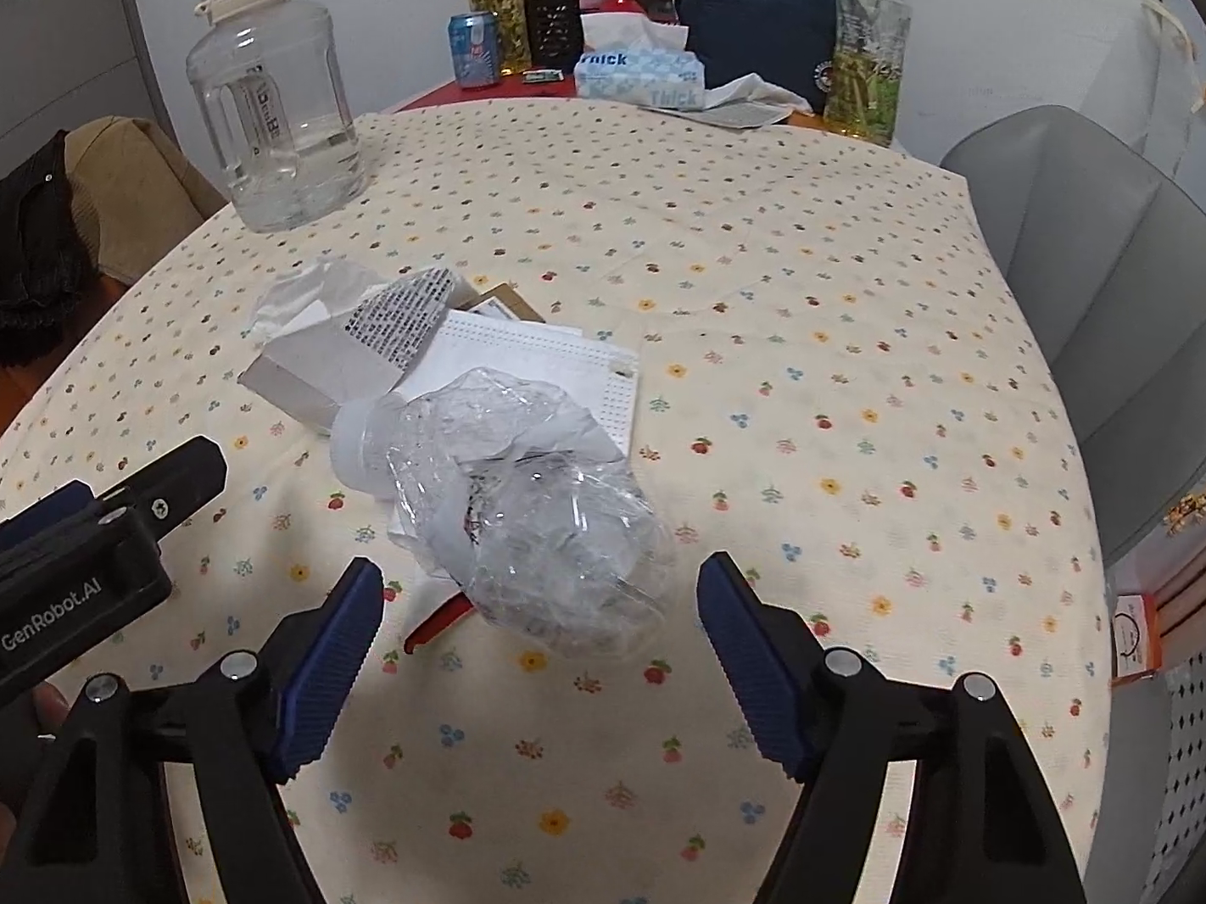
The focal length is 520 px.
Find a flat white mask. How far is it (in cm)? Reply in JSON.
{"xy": [539, 359], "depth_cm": 19.1}
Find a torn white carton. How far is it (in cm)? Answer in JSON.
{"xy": [336, 359], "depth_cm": 17.0}
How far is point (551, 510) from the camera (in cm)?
13.3
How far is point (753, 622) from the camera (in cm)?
8.0
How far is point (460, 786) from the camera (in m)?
0.12
